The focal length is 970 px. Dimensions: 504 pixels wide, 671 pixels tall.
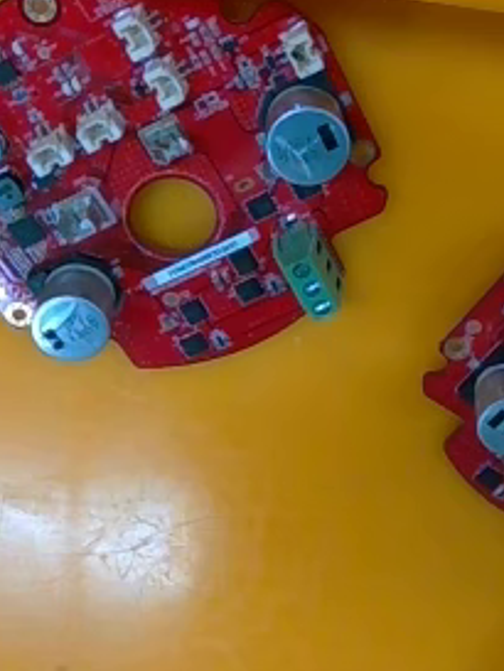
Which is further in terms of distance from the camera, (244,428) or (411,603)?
(411,603)

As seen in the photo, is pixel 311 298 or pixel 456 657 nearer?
pixel 311 298

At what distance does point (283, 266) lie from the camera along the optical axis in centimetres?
20.8

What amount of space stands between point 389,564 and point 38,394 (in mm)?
100

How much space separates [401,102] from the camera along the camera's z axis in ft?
0.658

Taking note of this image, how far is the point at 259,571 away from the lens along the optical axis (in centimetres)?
25.8

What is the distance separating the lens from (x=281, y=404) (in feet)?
0.770

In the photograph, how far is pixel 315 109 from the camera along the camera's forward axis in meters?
0.181

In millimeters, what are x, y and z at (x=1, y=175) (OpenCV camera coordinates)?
(-51, -33, 203)

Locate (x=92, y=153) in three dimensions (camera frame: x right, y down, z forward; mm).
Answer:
(-33, -38, 202)

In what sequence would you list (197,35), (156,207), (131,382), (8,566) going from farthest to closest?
(8,566) > (131,382) > (156,207) > (197,35)

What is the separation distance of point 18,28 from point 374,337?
0.335 ft

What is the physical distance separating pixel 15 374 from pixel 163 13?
9.4 cm

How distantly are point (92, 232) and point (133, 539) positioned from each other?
0.284 ft

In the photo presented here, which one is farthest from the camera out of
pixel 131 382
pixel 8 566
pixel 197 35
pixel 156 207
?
pixel 8 566

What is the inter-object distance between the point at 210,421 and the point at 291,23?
3.87 inches

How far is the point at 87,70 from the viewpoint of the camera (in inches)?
7.60

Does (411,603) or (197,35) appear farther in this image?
(411,603)

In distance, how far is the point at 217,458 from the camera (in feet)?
0.796

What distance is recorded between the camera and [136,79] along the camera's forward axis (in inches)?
7.61

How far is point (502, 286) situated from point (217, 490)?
0.292 feet

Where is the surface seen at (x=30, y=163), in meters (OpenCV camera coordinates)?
(-0.044, -0.035, 0.199)

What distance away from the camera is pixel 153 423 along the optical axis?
0.784 feet
